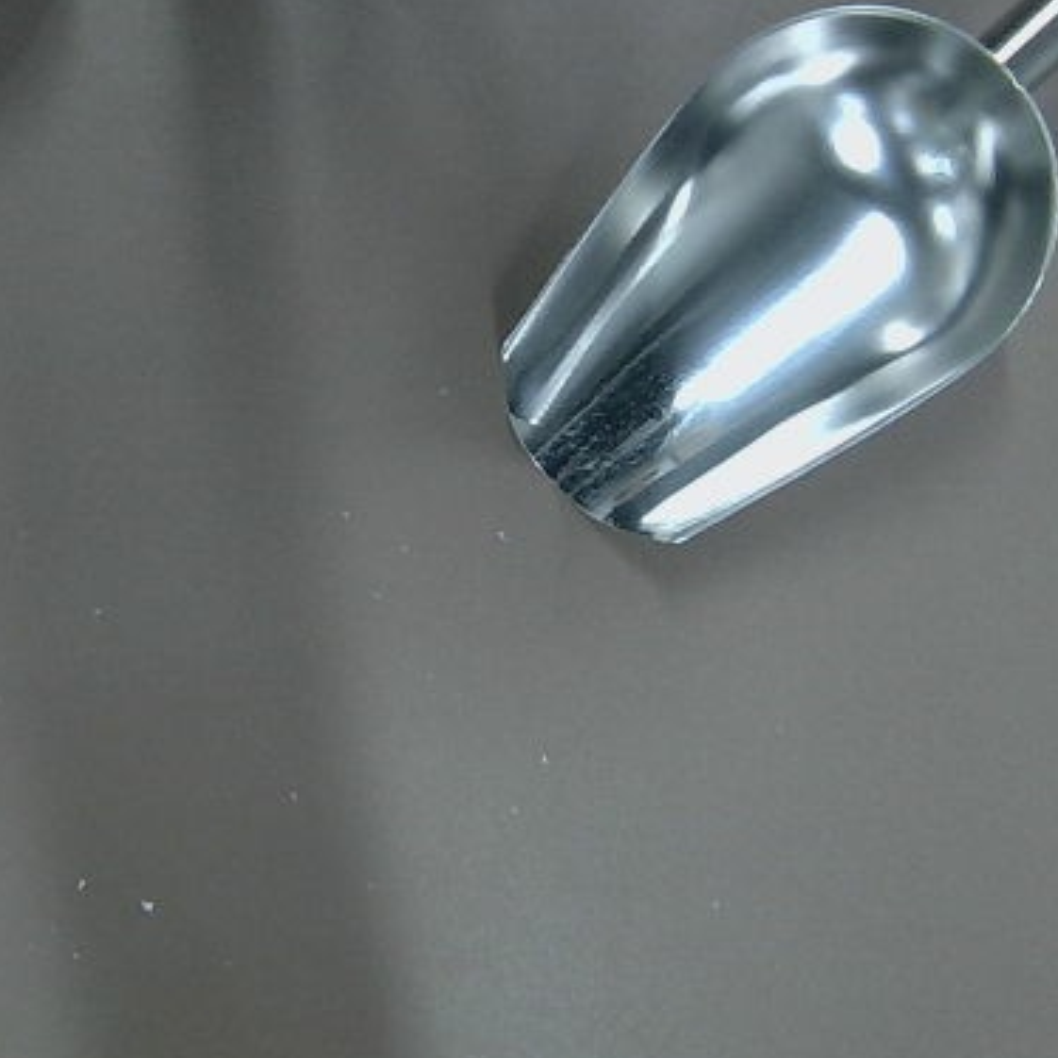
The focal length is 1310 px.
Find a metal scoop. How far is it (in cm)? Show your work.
Pixel: (790, 278)
Edge pixels: (807, 15), (1051, 259)
Span in pixels = √((1051 − 807)² + (259 − 15)²) = 345 px
Real span ≈ 8.4 cm
Depth = focal length × real span ÷ span in pixels = 1310 × 8.4 ÷ 345 = 31.9 cm
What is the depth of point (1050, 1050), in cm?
36.1
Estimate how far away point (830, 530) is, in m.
0.36
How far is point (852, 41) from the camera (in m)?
0.32
